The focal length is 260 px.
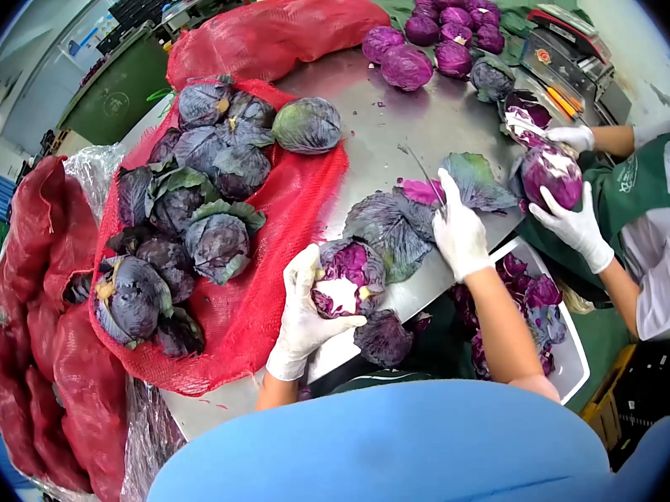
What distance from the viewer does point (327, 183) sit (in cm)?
49.6

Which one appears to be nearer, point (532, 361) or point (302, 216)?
point (532, 361)

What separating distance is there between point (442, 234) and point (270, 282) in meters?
0.290

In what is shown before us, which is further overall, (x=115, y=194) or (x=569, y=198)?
(x=115, y=194)

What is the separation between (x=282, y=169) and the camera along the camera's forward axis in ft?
1.826

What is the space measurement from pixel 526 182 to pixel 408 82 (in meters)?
0.355

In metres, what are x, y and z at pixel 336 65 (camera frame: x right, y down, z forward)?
(0.007, -0.585, 0.656)

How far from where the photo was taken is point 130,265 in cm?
34.3

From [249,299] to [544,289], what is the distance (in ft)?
2.476

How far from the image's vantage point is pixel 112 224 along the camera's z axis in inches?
14.24

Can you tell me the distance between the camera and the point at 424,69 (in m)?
0.477

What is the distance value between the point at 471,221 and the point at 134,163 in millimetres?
732

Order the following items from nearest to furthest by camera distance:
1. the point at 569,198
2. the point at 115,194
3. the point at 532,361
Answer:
the point at 532,361 < the point at 569,198 < the point at 115,194

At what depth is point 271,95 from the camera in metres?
0.488

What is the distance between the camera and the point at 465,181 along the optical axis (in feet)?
1.554

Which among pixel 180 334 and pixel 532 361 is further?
pixel 180 334

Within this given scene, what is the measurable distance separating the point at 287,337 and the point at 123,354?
0.312 m

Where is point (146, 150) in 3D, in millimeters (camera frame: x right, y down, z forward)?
(-492, -266, 504)

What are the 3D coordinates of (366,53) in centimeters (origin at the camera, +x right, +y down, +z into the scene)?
(9.3, -56.3, 57.3)

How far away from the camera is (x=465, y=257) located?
32.3 centimetres

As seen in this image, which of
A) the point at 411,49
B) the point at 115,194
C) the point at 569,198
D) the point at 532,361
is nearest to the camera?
the point at 532,361

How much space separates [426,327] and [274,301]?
0.321 meters

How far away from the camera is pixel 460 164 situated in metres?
0.477
